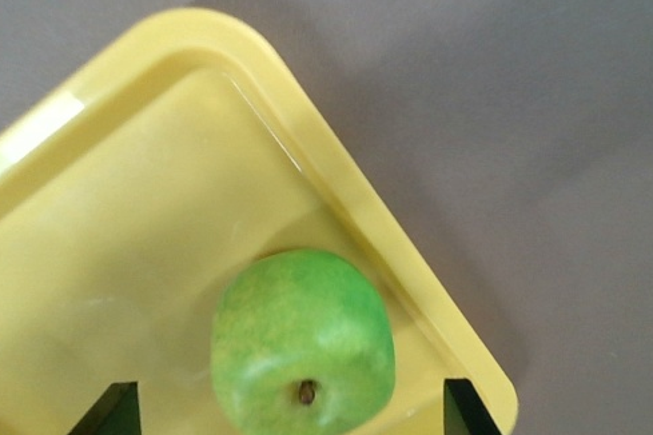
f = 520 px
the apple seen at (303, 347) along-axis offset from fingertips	27 mm
